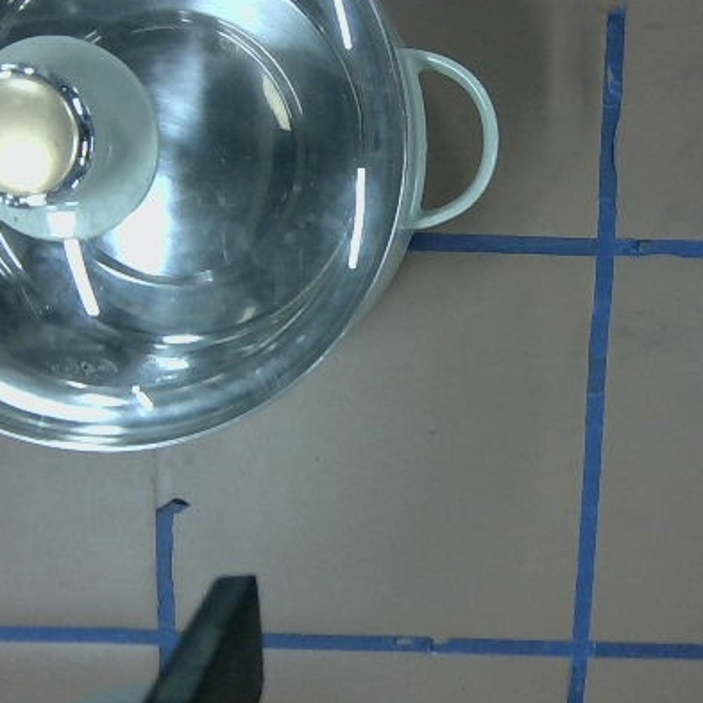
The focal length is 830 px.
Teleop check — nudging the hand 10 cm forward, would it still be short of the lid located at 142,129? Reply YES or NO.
YES.

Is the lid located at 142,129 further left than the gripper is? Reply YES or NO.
YES.

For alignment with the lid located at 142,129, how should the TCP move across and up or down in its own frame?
Left 11.8 cm / up 10.2 cm.

